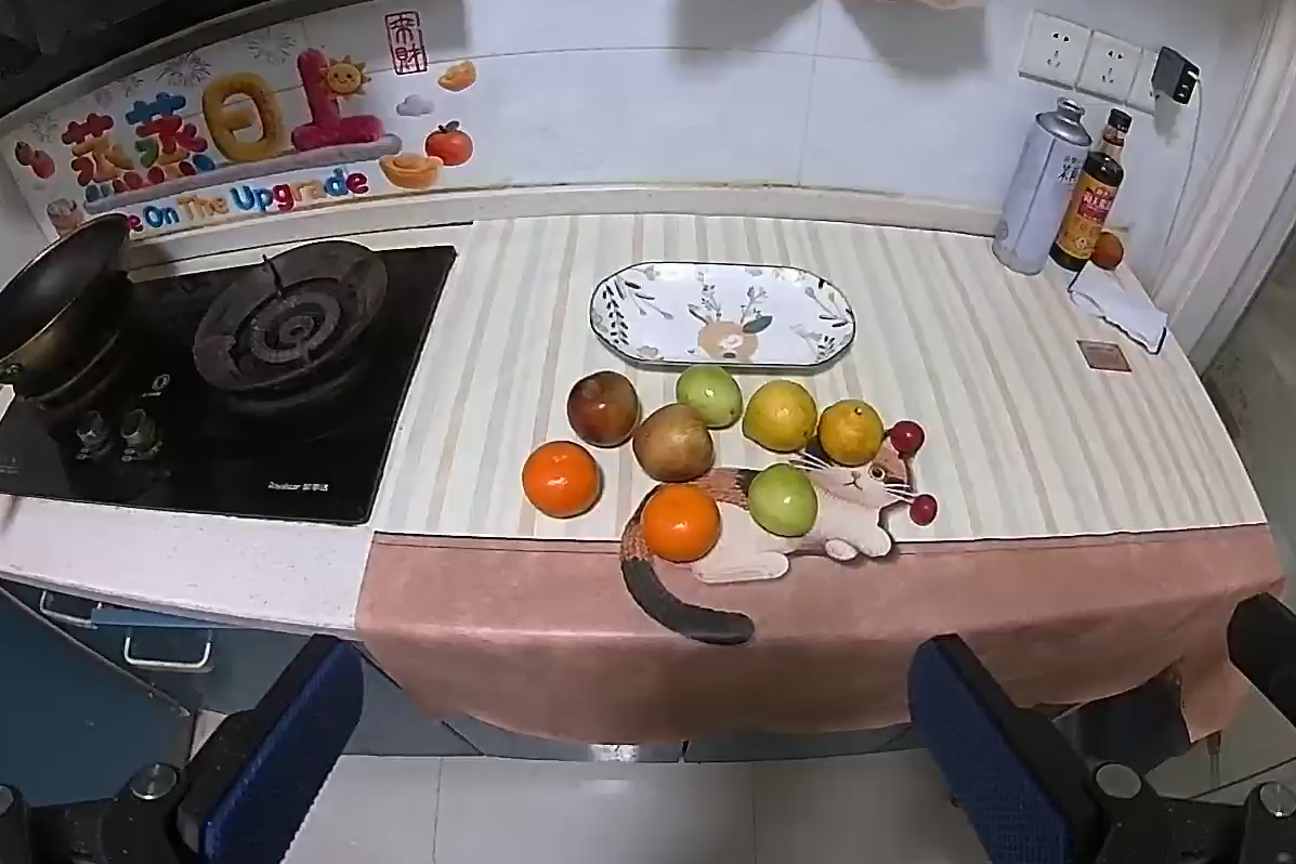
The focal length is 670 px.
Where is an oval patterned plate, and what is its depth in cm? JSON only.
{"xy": [655, 312], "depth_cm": 71.5}
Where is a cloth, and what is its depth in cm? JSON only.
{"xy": [1100, 292], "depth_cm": 73.1}
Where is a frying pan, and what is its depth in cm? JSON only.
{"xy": [83, 297], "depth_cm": 59.2}
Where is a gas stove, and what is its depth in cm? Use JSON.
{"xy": [246, 390], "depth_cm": 61.8}
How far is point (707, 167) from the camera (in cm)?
79.6
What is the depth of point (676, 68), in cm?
68.3
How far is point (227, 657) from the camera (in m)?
0.595
